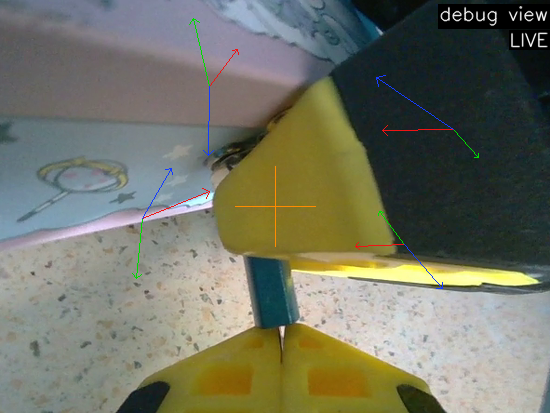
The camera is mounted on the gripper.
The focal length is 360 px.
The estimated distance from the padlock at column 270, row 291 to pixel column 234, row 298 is 62 mm.
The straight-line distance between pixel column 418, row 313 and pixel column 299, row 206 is 175 mm.
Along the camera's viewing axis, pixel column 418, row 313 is 212 mm out.
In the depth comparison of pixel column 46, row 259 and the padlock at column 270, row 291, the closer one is the padlock at column 270, row 291.
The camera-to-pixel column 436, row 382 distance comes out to 196 mm.
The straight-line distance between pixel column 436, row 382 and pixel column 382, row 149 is 184 mm.
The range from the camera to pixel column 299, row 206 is 70 mm.
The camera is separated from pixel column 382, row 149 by 63 mm.
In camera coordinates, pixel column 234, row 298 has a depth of 145 mm.
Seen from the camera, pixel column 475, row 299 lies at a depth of 258 mm.
